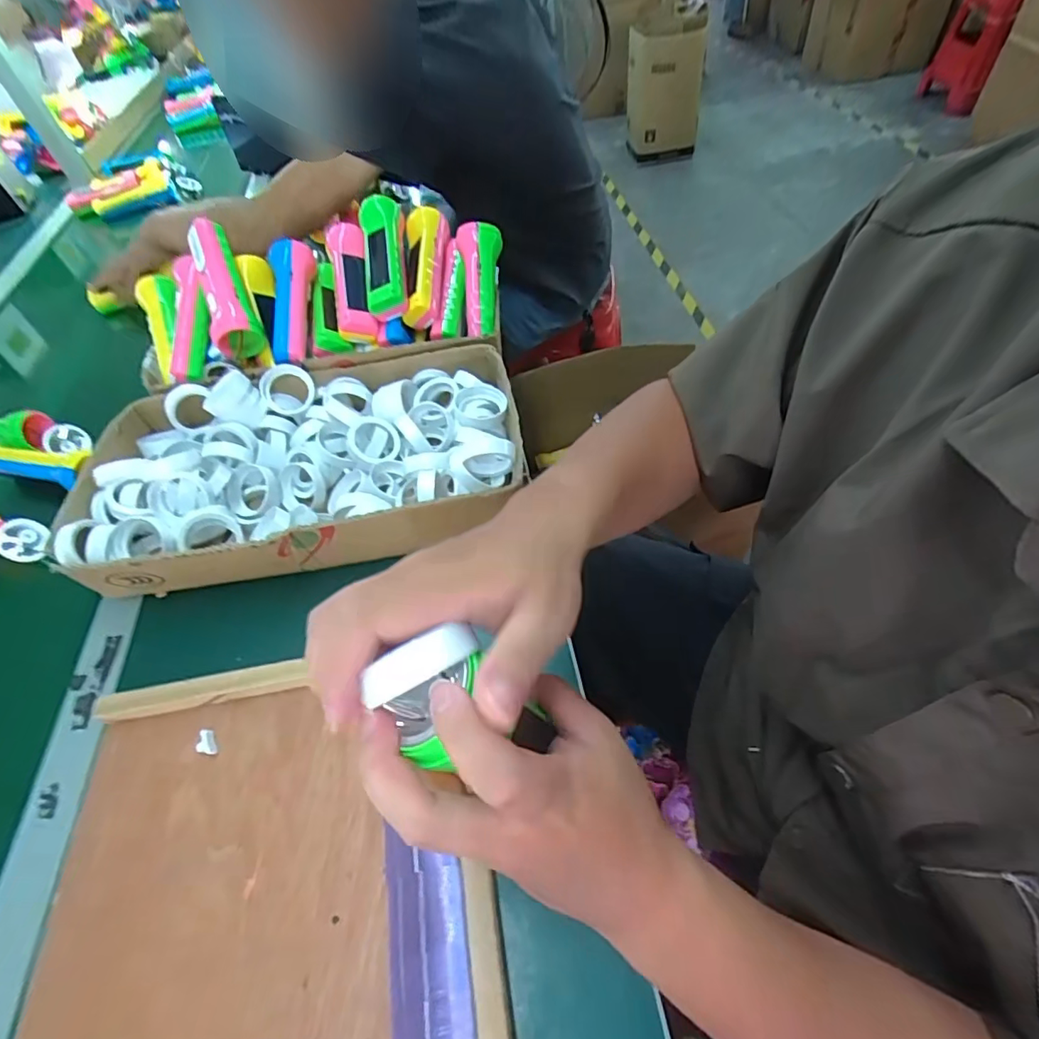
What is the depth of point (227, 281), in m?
0.569
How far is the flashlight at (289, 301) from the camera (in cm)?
61.2
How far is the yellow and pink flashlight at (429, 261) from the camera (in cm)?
63.0
